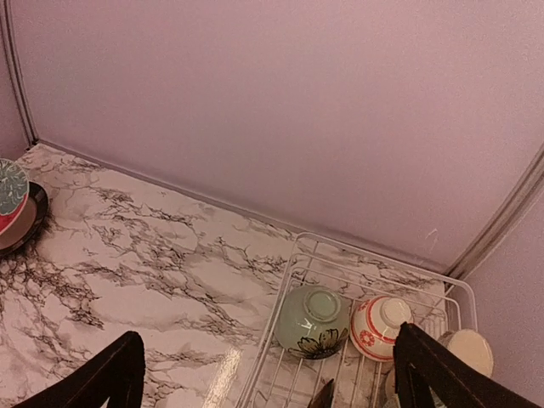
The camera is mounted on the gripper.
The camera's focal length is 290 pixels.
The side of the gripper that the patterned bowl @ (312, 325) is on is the right.
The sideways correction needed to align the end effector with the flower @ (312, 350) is 64 mm right.
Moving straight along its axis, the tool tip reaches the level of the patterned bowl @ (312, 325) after 187 mm.
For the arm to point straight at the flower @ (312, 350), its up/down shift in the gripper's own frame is 246 mm down.
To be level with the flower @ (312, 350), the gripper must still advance 170 mm.
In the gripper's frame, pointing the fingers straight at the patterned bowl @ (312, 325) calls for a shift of 62 mm right and 211 mm down.
